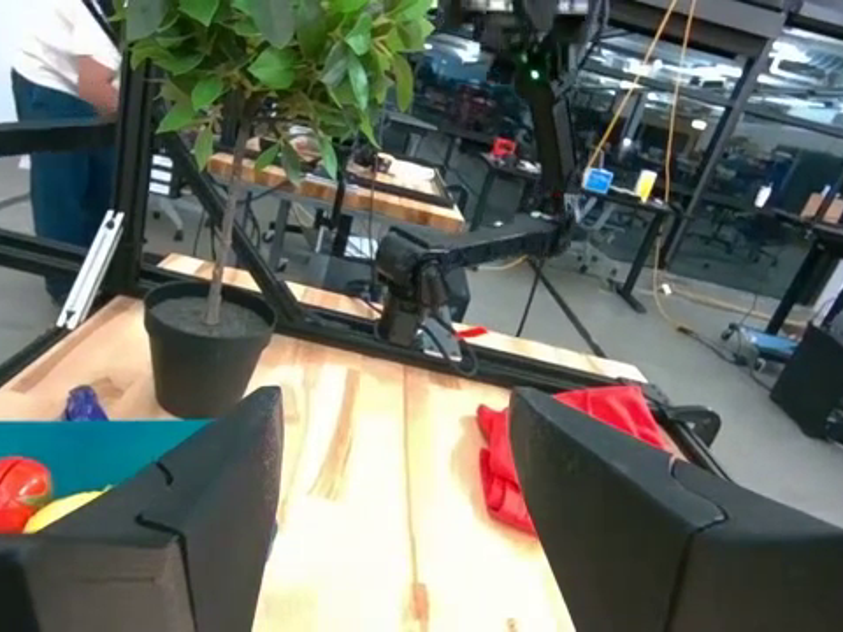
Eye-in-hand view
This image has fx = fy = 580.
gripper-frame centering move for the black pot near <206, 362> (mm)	137 left, then 155 down
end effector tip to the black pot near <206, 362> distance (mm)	403
